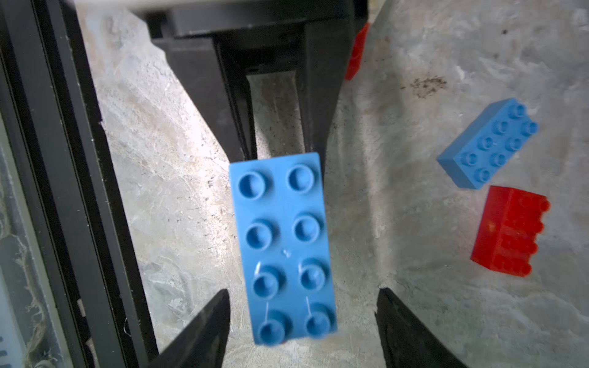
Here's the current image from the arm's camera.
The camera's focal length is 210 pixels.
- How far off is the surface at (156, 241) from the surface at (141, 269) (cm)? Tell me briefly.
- The 3D distance between the surface at (141, 269) and the surface at (156, 241) comes to 2.5 cm.
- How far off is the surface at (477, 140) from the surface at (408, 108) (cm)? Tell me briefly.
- The 3D distance between the surface at (408, 108) and the surface at (477, 140) comes to 5.4 cm.
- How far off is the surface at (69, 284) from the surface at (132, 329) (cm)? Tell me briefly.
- The 3D distance between the surface at (132, 329) and the surface at (69, 284) comes to 5.9 cm.
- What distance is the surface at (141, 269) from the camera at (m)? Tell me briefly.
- From the lens, the surface at (141, 269) is about 0.166 m away.
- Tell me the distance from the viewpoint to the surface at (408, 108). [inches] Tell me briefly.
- In this image, the depth of the surface at (408, 108) is roughly 6.6 in.
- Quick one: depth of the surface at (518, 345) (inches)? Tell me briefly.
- The camera is separated from the surface at (518, 345) by 7.5 in.
